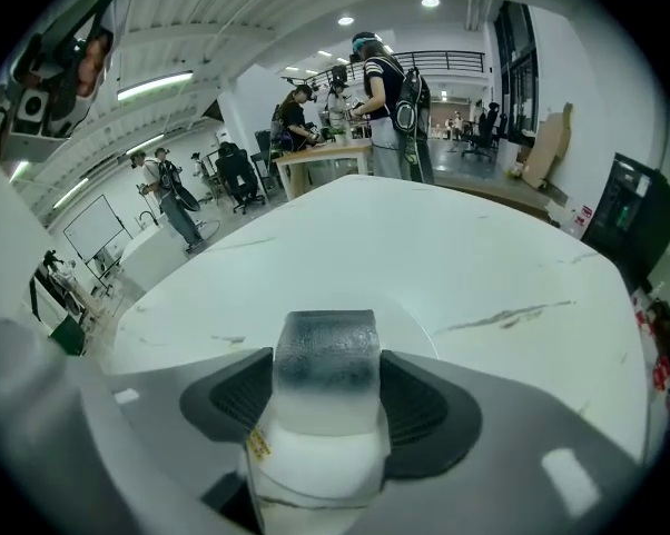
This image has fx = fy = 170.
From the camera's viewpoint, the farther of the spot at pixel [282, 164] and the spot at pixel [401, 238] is the spot at pixel [282, 164].
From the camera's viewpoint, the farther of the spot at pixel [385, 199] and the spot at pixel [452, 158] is the spot at pixel [452, 158].
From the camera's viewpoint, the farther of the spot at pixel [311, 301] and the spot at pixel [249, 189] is the spot at pixel [249, 189].
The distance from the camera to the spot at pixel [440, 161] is 2.33m.
